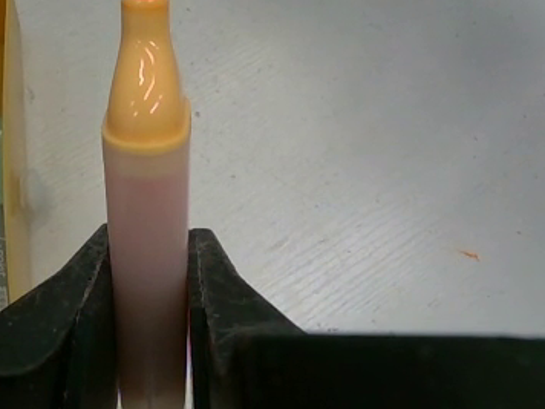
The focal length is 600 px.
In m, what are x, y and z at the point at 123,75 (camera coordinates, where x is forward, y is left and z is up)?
(0.089, 0.023, 0.020)

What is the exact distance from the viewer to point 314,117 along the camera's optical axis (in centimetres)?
33.9

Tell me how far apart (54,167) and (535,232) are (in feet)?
0.894

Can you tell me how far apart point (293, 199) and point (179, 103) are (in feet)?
0.794

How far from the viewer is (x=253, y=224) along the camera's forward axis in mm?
326

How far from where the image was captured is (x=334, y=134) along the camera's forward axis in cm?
34.1

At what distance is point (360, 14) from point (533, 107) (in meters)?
0.117

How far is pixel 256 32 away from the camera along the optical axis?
333mm

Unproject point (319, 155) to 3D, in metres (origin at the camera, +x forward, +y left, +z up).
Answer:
(0.338, -0.025, 0.027)

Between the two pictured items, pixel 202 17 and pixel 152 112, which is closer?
pixel 152 112

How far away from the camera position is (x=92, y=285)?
0.099 metres

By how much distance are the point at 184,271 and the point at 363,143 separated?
24.9cm

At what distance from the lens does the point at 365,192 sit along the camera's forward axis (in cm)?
34.4

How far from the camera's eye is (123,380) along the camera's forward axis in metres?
0.117

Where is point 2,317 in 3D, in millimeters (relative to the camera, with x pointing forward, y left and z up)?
(85, 40, -17)

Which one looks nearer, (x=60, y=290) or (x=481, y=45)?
(x=60, y=290)

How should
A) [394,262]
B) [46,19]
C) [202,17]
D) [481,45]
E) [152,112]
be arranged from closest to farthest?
[152,112] → [46,19] → [202,17] → [394,262] → [481,45]

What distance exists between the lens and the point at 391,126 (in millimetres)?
351

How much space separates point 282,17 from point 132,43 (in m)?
0.264

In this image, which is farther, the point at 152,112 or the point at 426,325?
the point at 426,325

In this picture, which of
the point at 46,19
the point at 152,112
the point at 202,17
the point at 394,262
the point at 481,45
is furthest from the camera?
the point at 481,45

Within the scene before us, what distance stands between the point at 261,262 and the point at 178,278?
0.715ft

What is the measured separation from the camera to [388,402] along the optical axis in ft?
0.111
